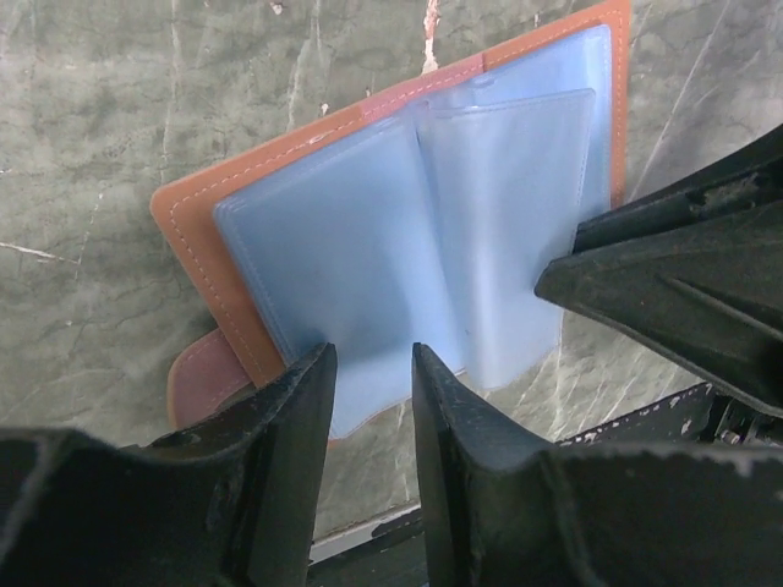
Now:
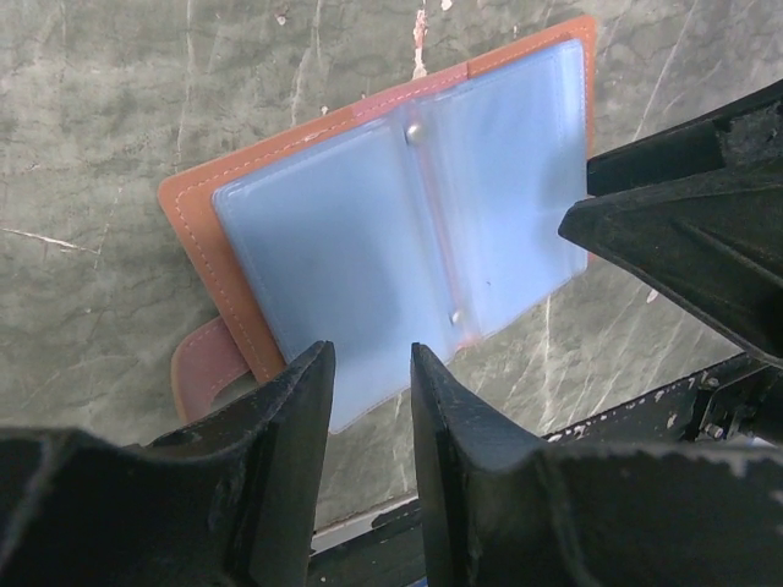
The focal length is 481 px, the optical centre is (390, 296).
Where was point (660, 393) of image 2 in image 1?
[675, 399]
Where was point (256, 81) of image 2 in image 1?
[249, 76]
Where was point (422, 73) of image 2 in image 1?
[433, 67]
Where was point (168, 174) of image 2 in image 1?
[154, 179]
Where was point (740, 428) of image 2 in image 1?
[758, 434]
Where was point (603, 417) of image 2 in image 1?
[615, 424]
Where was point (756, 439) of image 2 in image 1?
[772, 444]
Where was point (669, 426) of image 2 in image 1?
[683, 431]
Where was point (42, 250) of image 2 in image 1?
[17, 260]
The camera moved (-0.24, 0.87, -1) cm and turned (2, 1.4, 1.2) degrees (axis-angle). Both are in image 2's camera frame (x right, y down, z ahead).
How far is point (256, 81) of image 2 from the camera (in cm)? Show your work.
In image 1: (249, 76)
Lens distortion: small
With the camera's turn undone = (249, 76) rotated by (-2, -1.4, -1.2) degrees = (234, 98)
Parallax in x = 234 - 256 = -22 px
Pixels from centre = 234 - 390 = -156 px
Depth = (focal length × move right - pixels from centre × move ahead) / parallax = (481 × (-0.24) - (-156) × (-1)) / (-22) = (-115.44 - 156) / (-22) = -271.44 / (-22) = 12.3 cm
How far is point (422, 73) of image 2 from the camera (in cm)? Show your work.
In image 1: (433, 67)
Lens distortion: small
With the camera's turn undone = (433, 67) rotated by (-2, -1.4, -1.2) degrees = (416, 87)
Parallax in y = 87 - 73 = 14 px
Pixels from centre = 87 - 296 = -209 px
Depth = (focal length × move down - pixels from centre × move ahead) / parallax = (481 × 0.87 - (-209) × (-1)) / 14 = (418.47 - 209) / 14 = 209.47 / 14 = 15.0 cm
